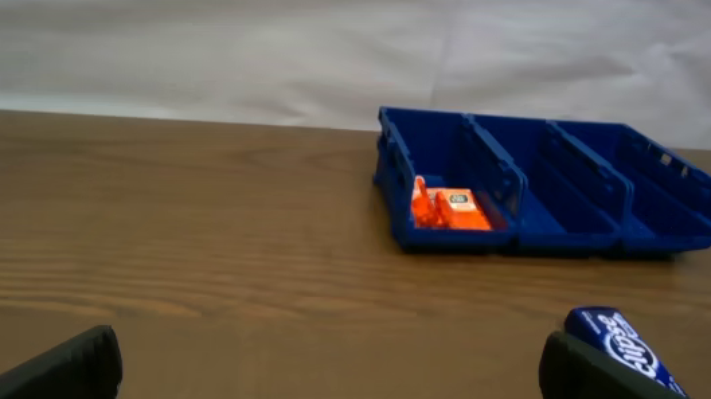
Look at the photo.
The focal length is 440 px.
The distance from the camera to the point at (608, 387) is 7.4 cm.
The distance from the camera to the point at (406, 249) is 40.6 cm.
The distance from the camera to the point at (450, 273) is 38.5 cm.
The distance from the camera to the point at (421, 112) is 48.5 cm.
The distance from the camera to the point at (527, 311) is 35.9 cm.
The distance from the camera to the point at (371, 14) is 53.7 cm.
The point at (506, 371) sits 30.6 cm from the camera.
